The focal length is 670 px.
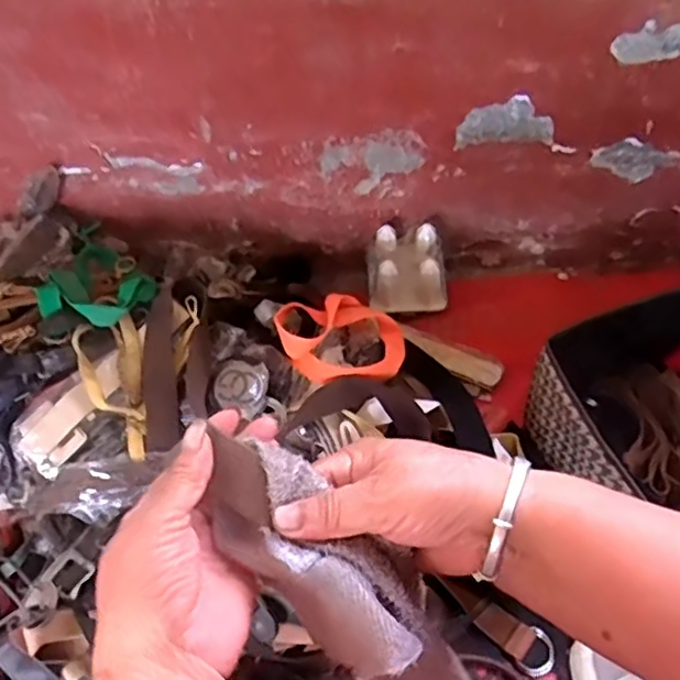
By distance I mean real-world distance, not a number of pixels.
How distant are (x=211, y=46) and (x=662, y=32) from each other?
1.846 feet

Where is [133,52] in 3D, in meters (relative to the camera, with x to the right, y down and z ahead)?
(-0.260, -0.363, 0.843)

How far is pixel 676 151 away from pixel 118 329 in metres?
0.82

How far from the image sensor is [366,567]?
0.32 meters

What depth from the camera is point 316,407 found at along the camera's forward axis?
802mm

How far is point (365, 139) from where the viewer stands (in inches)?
37.69

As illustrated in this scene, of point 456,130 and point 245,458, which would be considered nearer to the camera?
point 245,458

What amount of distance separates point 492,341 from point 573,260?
0.20 metres

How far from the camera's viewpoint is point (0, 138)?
951 millimetres

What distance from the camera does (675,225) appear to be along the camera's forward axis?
1075 millimetres

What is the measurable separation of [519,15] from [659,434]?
0.57m

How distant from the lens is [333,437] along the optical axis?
0.80 metres

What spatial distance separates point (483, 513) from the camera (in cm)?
31.3

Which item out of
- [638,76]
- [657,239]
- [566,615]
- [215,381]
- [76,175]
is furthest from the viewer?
[657,239]

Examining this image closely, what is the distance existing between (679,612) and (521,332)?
84.0 cm

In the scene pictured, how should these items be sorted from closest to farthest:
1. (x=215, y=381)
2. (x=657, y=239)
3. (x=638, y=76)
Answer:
(x=215, y=381) < (x=638, y=76) < (x=657, y=239)

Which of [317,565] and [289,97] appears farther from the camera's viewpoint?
[289,97]

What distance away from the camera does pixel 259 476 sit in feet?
1.12

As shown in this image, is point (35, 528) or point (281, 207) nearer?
point (35, 528)

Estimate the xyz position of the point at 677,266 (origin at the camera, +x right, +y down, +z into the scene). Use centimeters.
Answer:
(56.5, -12.3, 112.1)

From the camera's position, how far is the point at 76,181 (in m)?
1.01

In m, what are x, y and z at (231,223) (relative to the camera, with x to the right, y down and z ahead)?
(-0.174, -0.187, 1.077)

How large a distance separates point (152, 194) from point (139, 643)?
33.39 inches
